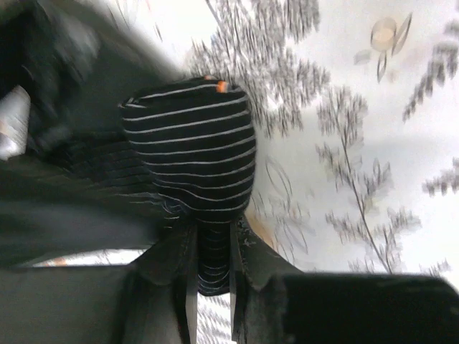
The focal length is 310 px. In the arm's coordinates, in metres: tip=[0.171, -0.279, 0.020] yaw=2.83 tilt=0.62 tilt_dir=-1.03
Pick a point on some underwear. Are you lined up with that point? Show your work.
Underwear: at (190, 153)
Spot straight below the gripper: (229, 199)
Offset right in the picture ~ 0.001 m
Offset up in the picture ~ 0.040 m
Picture right, in the arm's axes = (cos(yaw), sin(yaw)) = (cos(2.83), sin(2.83)) = (-0.952, 0.307)
Picture up, in the arm's axes = (-sin(yaw), cos(yaw)) = (-0.307, -0.952)
Move = offset right * picture right + offset up * picture up = 0.001 * (-0.952, 0.307) + 0.040 * (-0.307, -0.952) = (-0.013, -0.038) m
Target = tip + move = (0.171, -0.279) + (-0.013, -0.038) = (0.158, -0.317) m
Length of the move = sqrt((-0.013)**2 + (-0.038)**2) = 0.040 m
Lined up (within 0.02 m)? 0.040 >= 0.02, so no
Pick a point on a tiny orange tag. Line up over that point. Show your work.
Tiny orange tag: at (221, 86)
Spot straight below the gripper: (229, 199)
Offset right in the picture ~ 0.006 m, after correcting for the viewing angle (in raw pixels, the point is left of the landing spot)
Offset up in the picture ~ 0.062 m
Picture right, in the arm's axes = (cos(yaw), sin(yaw)) = (cos(2.83), sin(2.83)) = (-0.952, 0.307)
Picture up, in the arm's axes = (-sin(yaw), cos(yaw)) = (-0.307, -0.952)
Move = offset right * picture right + offset up * picture up = 0.006 * (-0.952, 0.307) + 0.062 * (-0.307, -0.952) = (-0.025, -0.057) m
Target = tip + move = (0.171, -0.279) + (-0.025, -0.057) = (0.146, -0.336) m
Length of the move = sqrt((-0.025)**2 + (-0.057)**2) = 0.062 m
Lined up before moving (within 0.02 m)? 0.062 >= 0.02, so no
